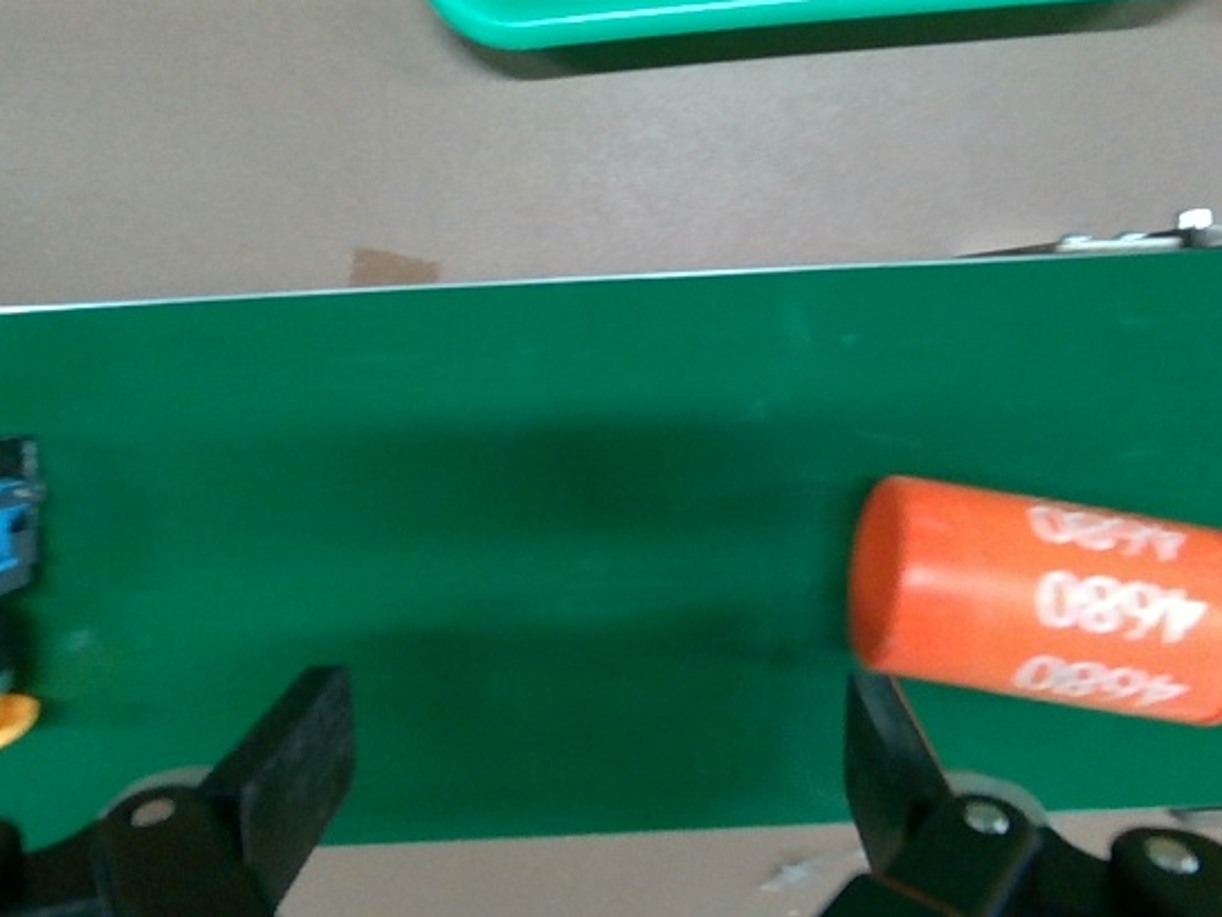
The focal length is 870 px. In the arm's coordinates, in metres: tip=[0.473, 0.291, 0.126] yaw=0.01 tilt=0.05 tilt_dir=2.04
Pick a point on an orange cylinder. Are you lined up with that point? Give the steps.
Orange cylinder: pixel (1059, 603)
Where the gripper would land: (625, 592)
Offset right in the image: about 0.097 m
Offset up in the image: about 0.007 m
Image right, in the arm's axes = (cos(yaw), sin(yaw)) = (cos(0.01), sin(0.01)) = (1.000, 0.010)
Image up, in the arm's axes = (-sin(yaw), cos(yaw)) = (-0.010, 1.000)
Move = offset right * image right + offset up * image up = 0.097 * (1.000, 0.010) + 0.007 * (-0.010, 1.000) = (0.097, 0.008) m
New position = tip + move = (0.473, 0.291) + (0.097, 0.008) = (0.570, 0.299) m
Length of the move = sqrt(0.097^2 + 0.008^2) = 0.097 m
Lined up (within 0.02 m)? 0.097 >= 0.02, so no
